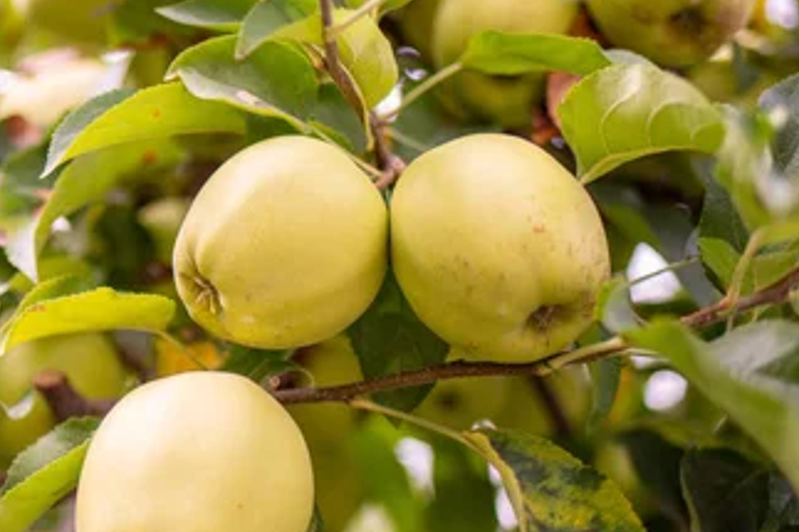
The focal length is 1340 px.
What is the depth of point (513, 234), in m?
0.617
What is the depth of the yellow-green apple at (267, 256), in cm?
62.3
